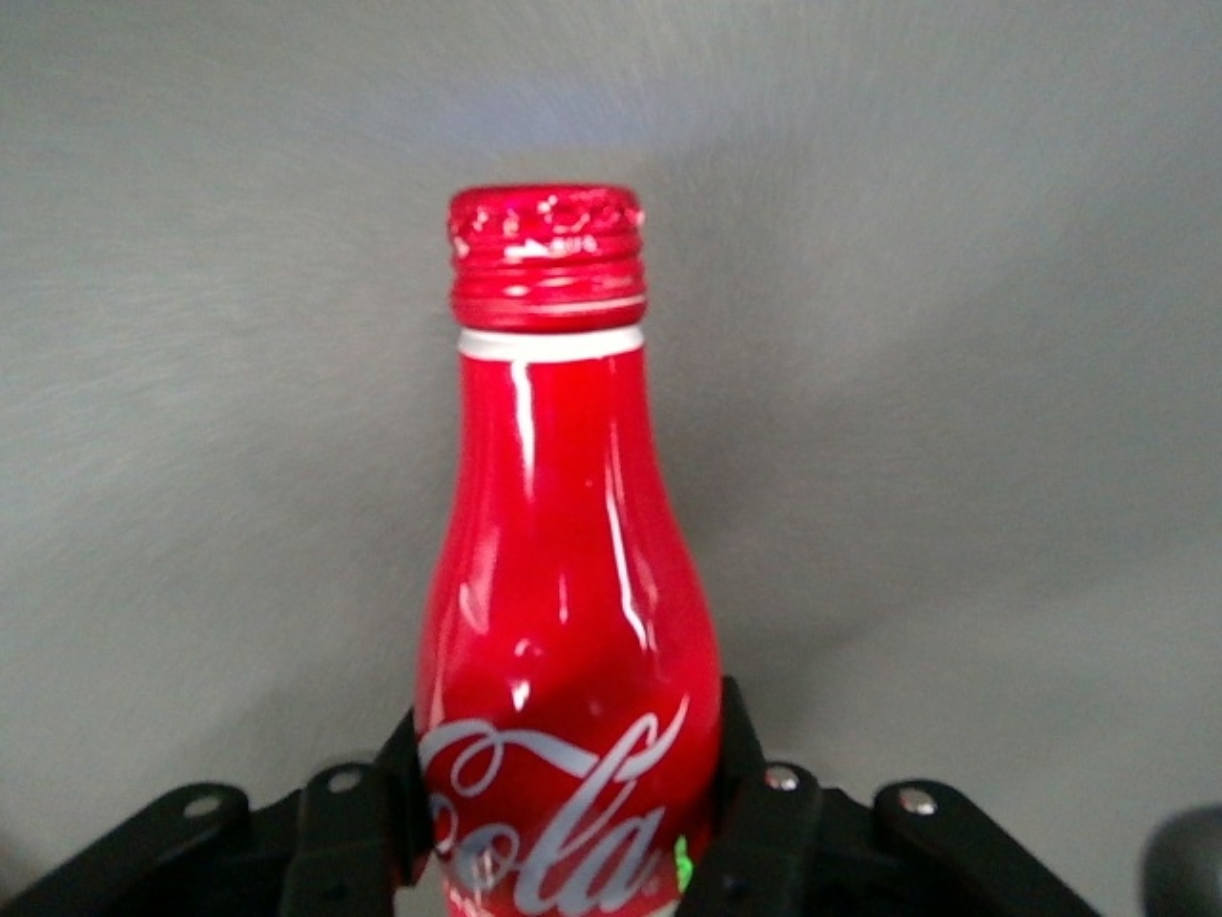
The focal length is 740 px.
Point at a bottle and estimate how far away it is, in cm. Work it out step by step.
Pixel: (569, 673)
Endpoints: (442, 551), (686, 551)
Span in the image = 686 - 442 = 244 px
Real span: about 3.7 cm
Depth = focal length * real span / span in the image = 740 * 3.7 / 244 = 11.2 cm
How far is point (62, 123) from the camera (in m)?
0.132
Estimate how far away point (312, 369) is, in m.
0.146
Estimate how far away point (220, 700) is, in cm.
16.5
